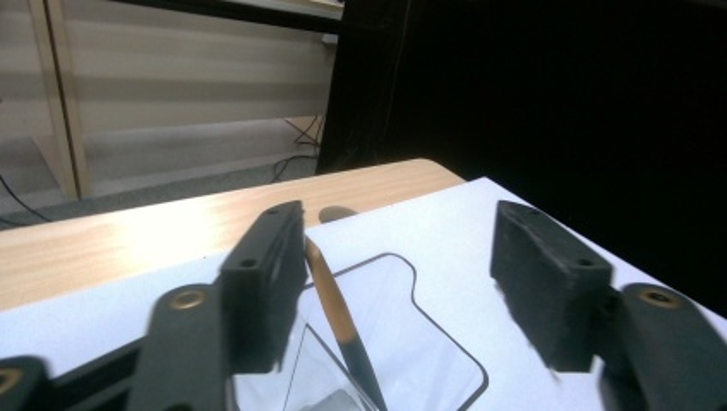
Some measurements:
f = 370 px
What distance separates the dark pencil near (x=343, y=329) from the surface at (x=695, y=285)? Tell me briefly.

Roughly 46.2 inches.

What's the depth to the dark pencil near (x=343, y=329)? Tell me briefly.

Close to 4.5 inches.

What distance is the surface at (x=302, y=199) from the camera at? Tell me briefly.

Approximately 15.9 inches.

